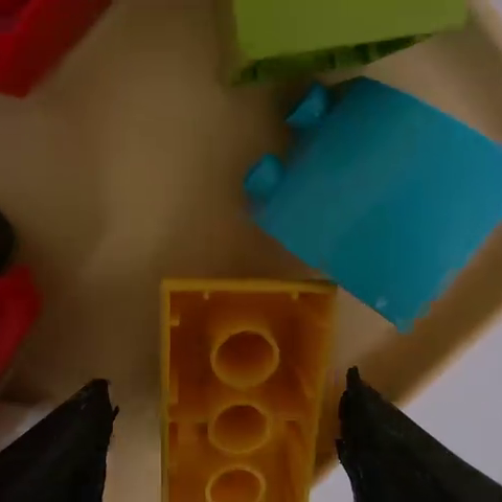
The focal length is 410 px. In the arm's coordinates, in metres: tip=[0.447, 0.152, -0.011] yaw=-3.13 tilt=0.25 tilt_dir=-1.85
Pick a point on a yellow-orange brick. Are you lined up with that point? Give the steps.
Yellow-orange brick: at (238, 397)
Spot straight below the gripper: (224, 403)
Offset right in the picture ≈ 0.002 m
Offset up in the picture ≈ 0.009 m
Picture right, in the arm's axes = (cos(yaw), sin(yaw)) = (cos(-3.13), sin(-3.13)) = (-1.000, -0.012)
Picture up, in the arm's axes = (-sin(yaw), cos(yaw)) = (0.012, -1.000)
Move = offset right · picture right + offset up · picture up = 0.002 · (-1.000, -0.012) + 0.009 · (0.012, -1.000) = (-0.002, -0.009) m
Goal = tip + move = (0.447, 0.152) + (-0.002, -0.009) = (0.445, 0.143) m
Length of the move = √((-0.002)² + (-0.009)²) = 0.009 m
Lined up (within 0.02 m)? 0.009 < 0.02, so yes
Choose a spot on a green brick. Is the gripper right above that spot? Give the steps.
Green brick: at (339, 26)
Spot straight below the gripper: (224, 403)
Offset right in the picture ≈ 0.015 m
Offset up in the picture ≈ 0.073 m
Picture right, in the arm's axes = (cos(yaw), sin(yaw)) = (cos(-3.13), sin(-3.13)) = (-1.000, -0.012)
Picture up, in the arm's axes = (-sin(yaw), cos(yaw)) = (0.012, -1.000)
Move = offset right · picture right + offset up · picture up = 0.015 · (-1.000, -0.012) + 0.073 · (0.012, -1.000) = (-0.014, -0.073) m
Goal = tip + move = (0.447, 0.152) + (-0.014, -0.073) = (0.433, 0.079) m
Length of the move = √((-0.014)² + (-0.073)²) = 0.074 m
Lined up (within 0.02 m)? 0.074 ≥ 0.02, so no
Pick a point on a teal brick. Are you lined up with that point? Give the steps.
Teal brick: at (396, 192)
Spot straight below the gripper: (224, 403)
Offset right in the picture ≈ 0.028 m
Offset up in the picture ≈ 0.050 m
Picture right, in the arm's axes = (cos(yaw), sin(yaw)) = (cos(-3.13), sin(-3.13)) = (-1.000, -0.012)
Picture up, in the arm's axes = (-sin(yaw), cos(yaw)) = (0.012, -1.000)
Move = offset right · picture right + offset up · picture up = 0.028 · (-1.000, -0.012) + 0.050 · (0.012, -1.000) = (-0.027, -0.050) m
Goal = tip + move = (0.447, 0.152) + (-0.027, -0.050) = (0.420, 0.102) m
Length of the move = √((-0.027)² + (-0.050)²) = 0.057 m
Lined up (within 0.02 m)? 0.057 ≥ 0.02, so no
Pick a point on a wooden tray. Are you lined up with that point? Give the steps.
Wooden tray: at (119, 135)
Spot straight below the gripper: (224, 403)
Offset right in the picture ≈ -0.021 m
Offset up in the picture ≈ 0.060 m
Picture right, in the arm's axes = (cos(yaw), sin(yaw)) = (cos(-3.13), sin(-3.13)) = (-1.000, -0.012)
Picture up, in the arm's axes = (-sin(yaw), cos(yaw)) = (0.012, -1.000)
Move = offset right · picture right + offset up · picture up = -0.021 · (-1.000, -0.012) + 0.060 · (0.012, -1.000) = (0.022, -0.060) m
Goal = tip + move = (0.447, 0.152) + (0.022, -0.060) = (0.469, 0.092) m
Length of the move = √(0.022² + (-0.060)²) = 0.064 m
Lined up (within 0.02 m)? 0.064 ≥ 0.02, so no
